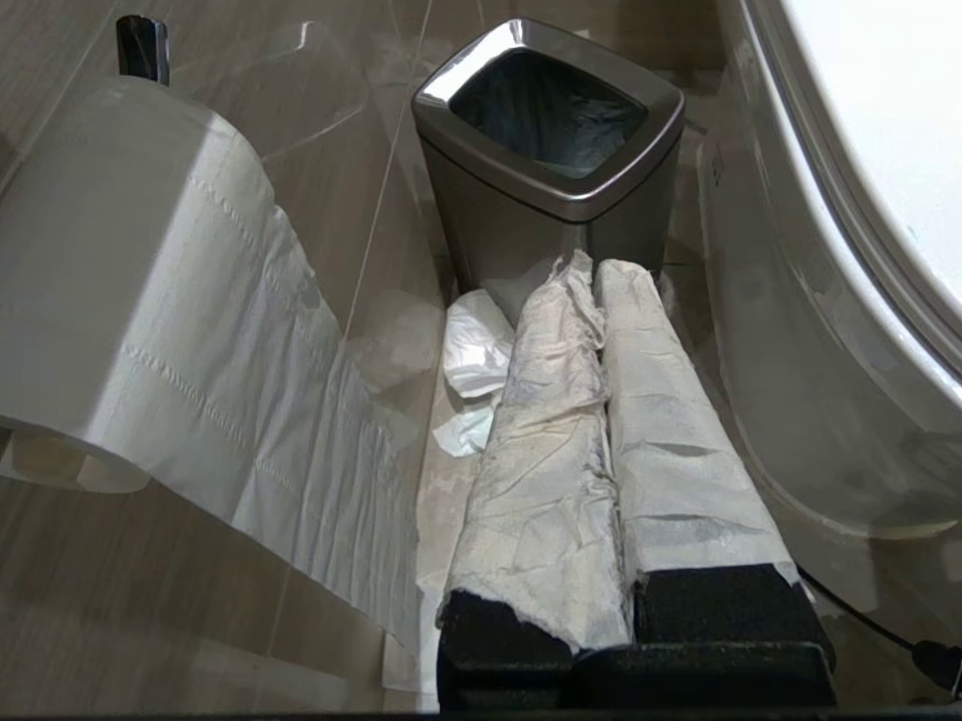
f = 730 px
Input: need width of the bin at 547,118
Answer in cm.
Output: Maybe 24.3 cm.
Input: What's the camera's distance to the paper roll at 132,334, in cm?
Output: That's 18.3 cm.
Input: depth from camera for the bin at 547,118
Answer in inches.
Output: Approximately 29.6 in.
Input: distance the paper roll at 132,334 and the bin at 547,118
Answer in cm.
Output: Estimated: 62.3 cm.
